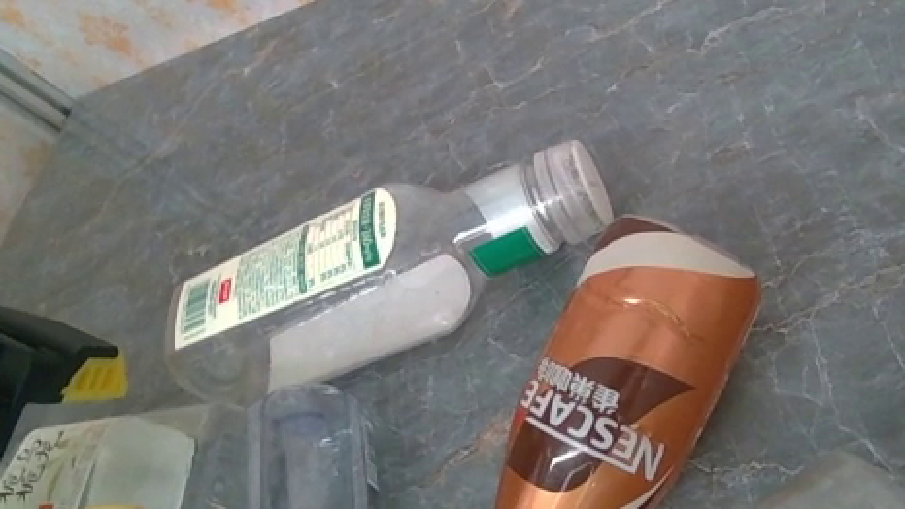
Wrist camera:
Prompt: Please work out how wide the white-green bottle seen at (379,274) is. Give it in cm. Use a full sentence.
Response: The true width of the white-green bottle seen at (379,274) is 6.8 centimeters.

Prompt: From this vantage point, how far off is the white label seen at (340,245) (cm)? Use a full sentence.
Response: Seen from the camera, the white label seen at (340,245) lies at a depth of 31.4 centimeters.

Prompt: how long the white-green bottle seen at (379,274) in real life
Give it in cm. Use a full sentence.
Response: Measured end to end, the white-green bottle seen at (379,274) is approximately 20.6 centimeters.

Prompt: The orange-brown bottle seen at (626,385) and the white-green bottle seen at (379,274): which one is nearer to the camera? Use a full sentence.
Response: Checking the orange-brown bottle seen at (626,385) against the white-green bottle seen at (379,274), the one with less depth is the orange-brown bottle.

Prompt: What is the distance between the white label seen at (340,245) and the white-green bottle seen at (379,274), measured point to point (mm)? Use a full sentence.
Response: distance from the white label seen at (340,245) to the white-green bottle seen at (379,274) is roughly 24 millimeters

